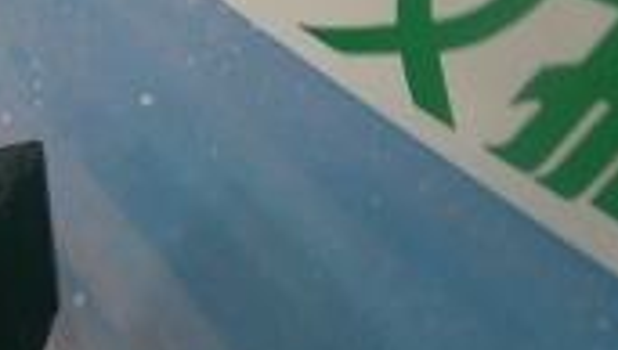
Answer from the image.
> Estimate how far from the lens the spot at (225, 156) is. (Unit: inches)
5 in.
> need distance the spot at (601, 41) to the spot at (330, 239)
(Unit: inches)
2 in.
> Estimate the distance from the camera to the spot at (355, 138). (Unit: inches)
5 in.
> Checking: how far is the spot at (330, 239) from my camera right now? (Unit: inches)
5 in.
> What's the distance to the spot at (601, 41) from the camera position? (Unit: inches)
5 in.
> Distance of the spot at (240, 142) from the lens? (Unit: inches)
5 in.
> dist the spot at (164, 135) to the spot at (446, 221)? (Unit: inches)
2 in.
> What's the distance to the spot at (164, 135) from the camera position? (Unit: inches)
6 in.
